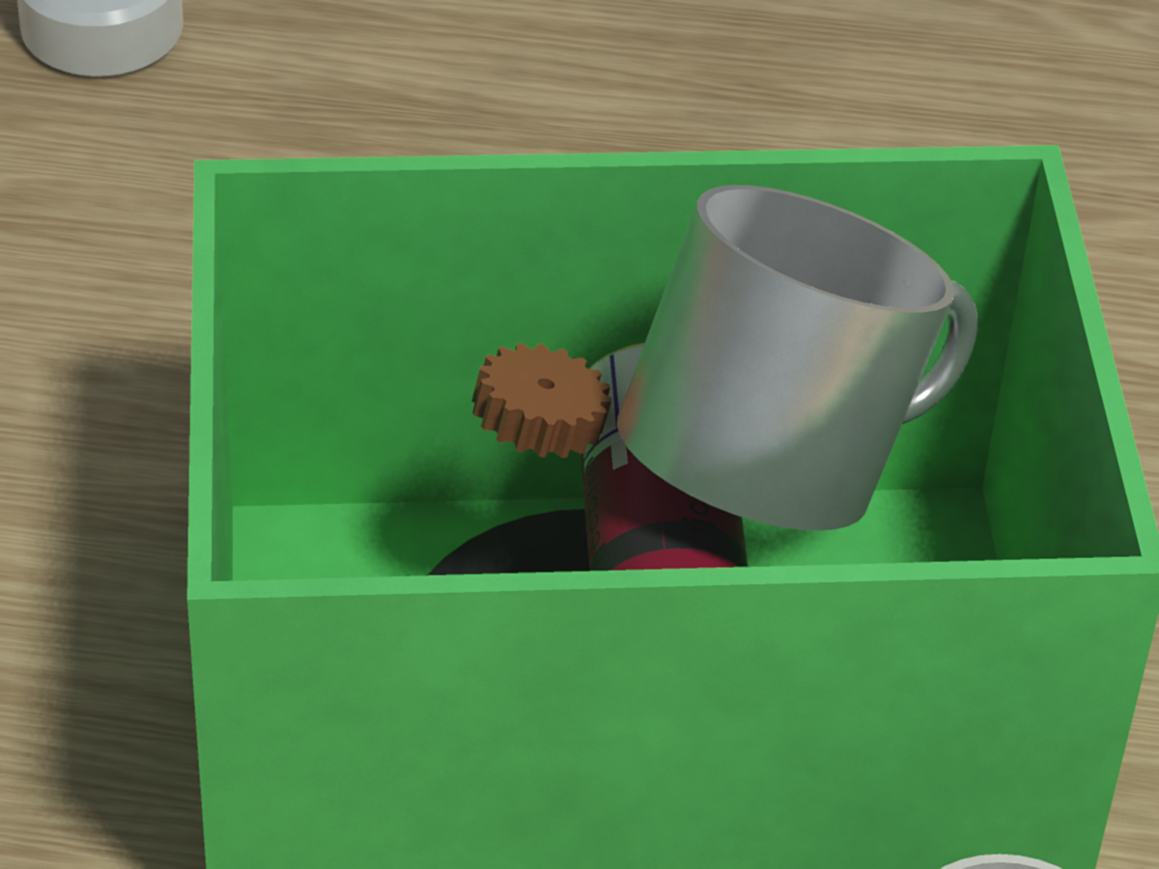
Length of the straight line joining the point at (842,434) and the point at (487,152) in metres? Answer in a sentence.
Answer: The point at (842,434) and the point at (487,152) sit about 0.390 metres from each other.
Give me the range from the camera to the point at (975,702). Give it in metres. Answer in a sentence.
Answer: Measured from the camera, the point at (975,702) is 1.063 metres away.
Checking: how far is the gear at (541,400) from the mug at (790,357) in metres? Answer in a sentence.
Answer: The actual distance between the gear at (541,400) and the mug at (790,357) is close to 0.110 metres.
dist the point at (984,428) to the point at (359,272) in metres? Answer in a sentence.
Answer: The distance from the point at (984,428) to the point at (359,272) is 0.249 metres.
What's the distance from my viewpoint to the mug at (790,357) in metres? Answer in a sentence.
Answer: From where the picture was taken, the mug at (790,357) is about 1.040 metres away.
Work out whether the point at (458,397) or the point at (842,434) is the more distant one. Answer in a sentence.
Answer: From the camera's viewpoint, the farther of the point at (458,397) and the point at (842,434) is the point at (458,397).
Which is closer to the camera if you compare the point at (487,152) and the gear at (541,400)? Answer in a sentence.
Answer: Of the point at (487,152) and the gear at (541,400), the camera is closer to the gear at (541,400).
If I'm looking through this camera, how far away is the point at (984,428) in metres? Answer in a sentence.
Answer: As far as I can tell, the point at (984,428) is 1.253 metres from the camera.
